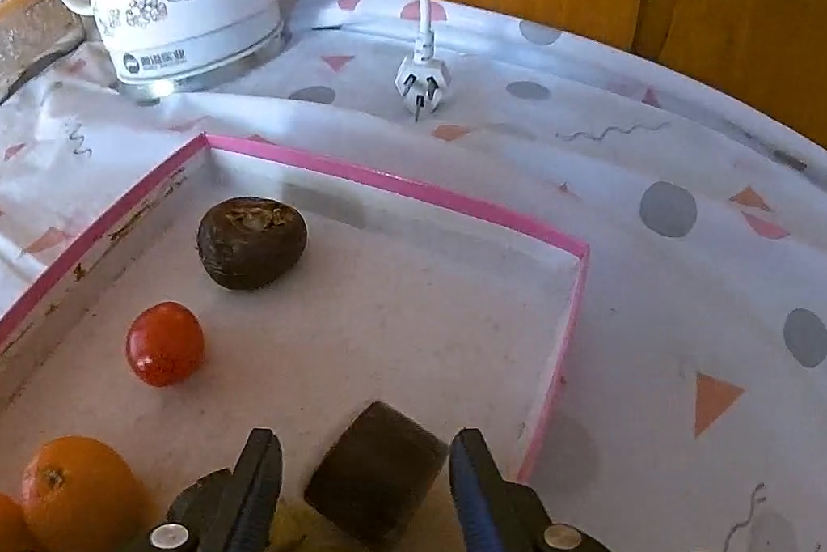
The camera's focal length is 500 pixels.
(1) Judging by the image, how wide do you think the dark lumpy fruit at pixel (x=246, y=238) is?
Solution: I'd say 4.3 centimetres.
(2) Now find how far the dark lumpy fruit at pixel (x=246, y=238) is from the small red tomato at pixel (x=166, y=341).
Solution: Somewhere around 5.1 centimetres.
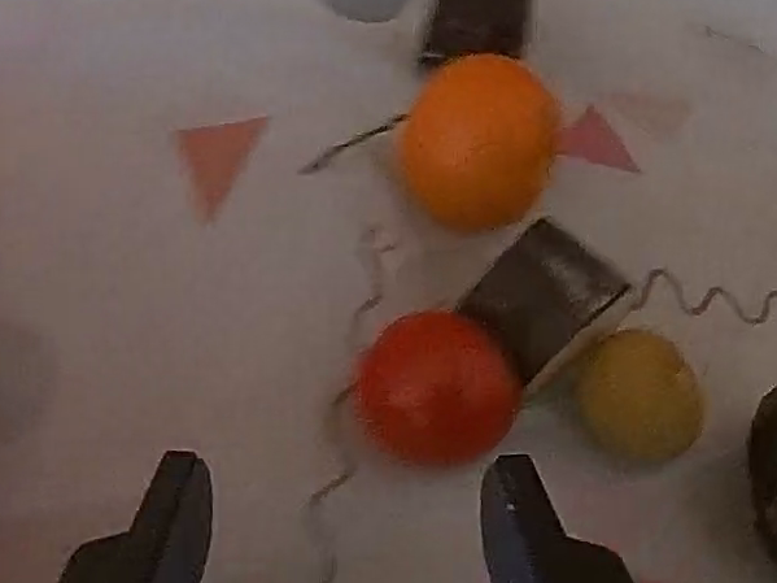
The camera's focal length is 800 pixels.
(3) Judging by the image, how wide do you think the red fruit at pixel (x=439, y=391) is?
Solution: I'd say 2.9 centimetres.
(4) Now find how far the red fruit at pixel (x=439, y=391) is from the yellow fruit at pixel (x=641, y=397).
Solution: Somewhere around 4.1 centimetres.
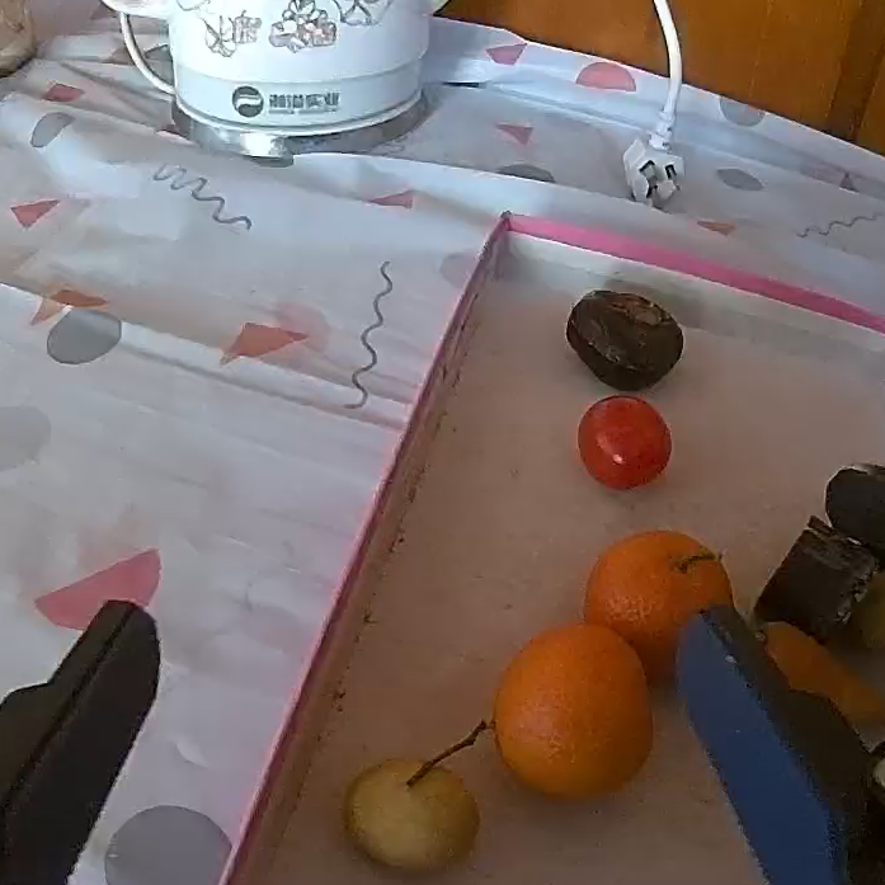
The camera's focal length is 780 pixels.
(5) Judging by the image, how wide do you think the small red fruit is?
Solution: I'd say 2.9 centimetres.
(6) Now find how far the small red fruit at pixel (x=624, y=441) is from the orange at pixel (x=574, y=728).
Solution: Somewhere around 10.2 centimetres.
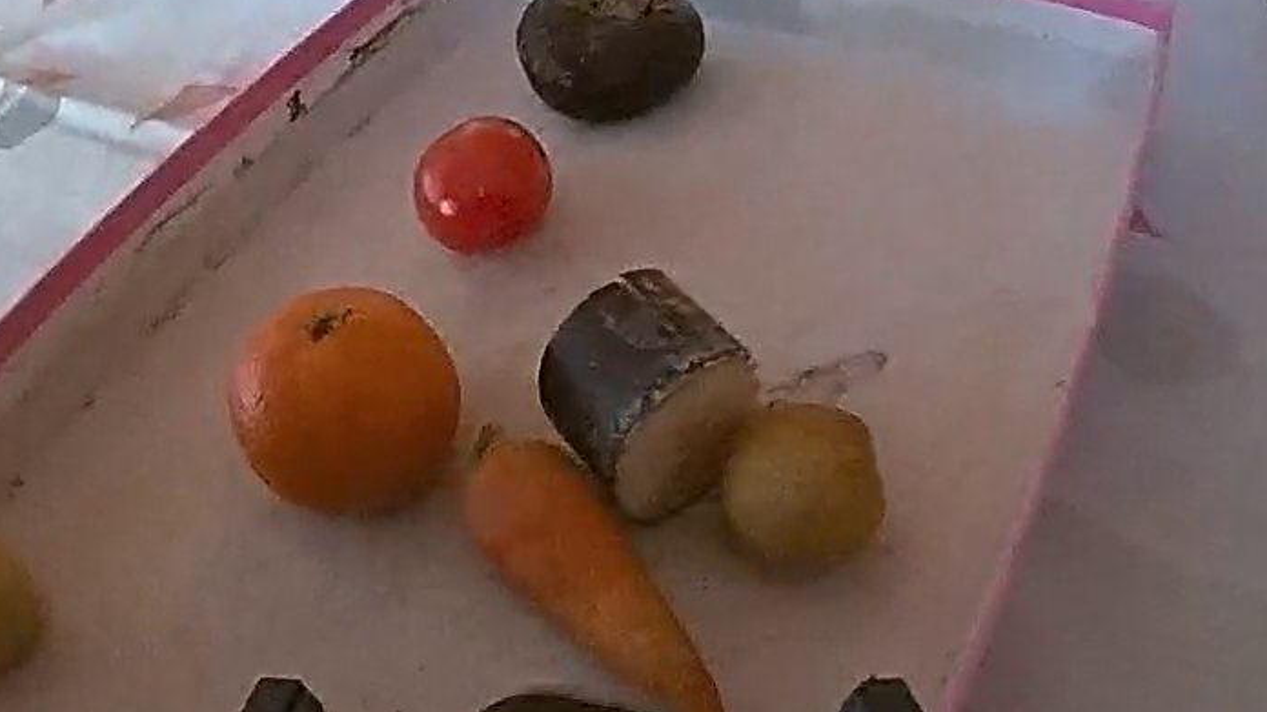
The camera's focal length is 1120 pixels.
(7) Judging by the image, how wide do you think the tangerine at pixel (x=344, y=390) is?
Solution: I'd say 3.9 centimetres.
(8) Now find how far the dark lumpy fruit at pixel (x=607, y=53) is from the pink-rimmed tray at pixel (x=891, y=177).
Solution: Somewhere around 6.9 centimetres.
